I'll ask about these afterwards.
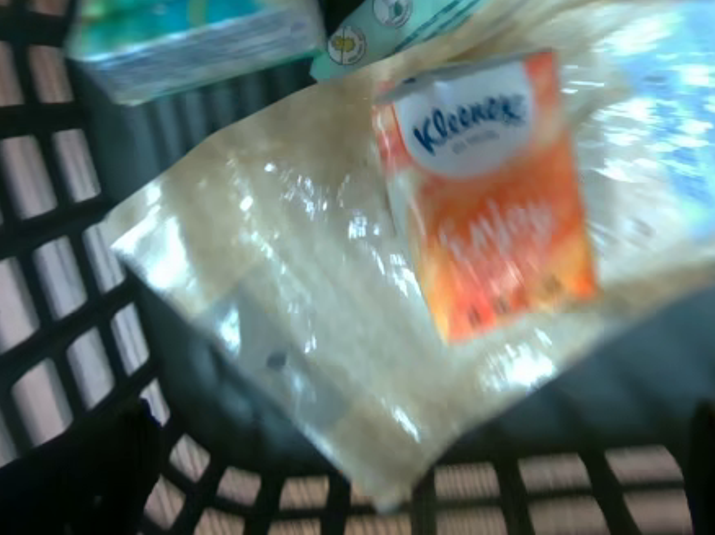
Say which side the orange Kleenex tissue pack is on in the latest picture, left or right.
right
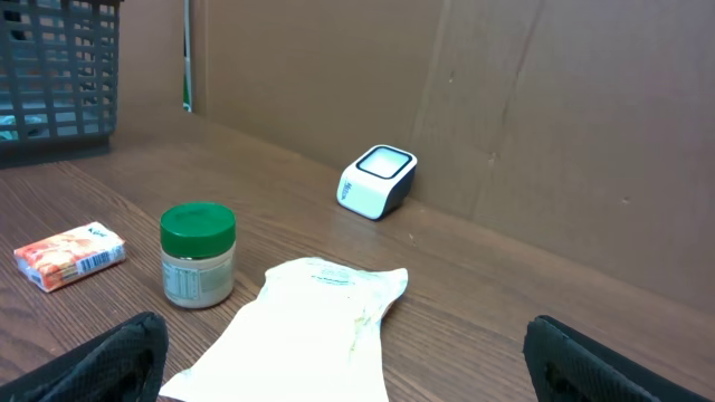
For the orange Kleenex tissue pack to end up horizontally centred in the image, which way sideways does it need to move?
right
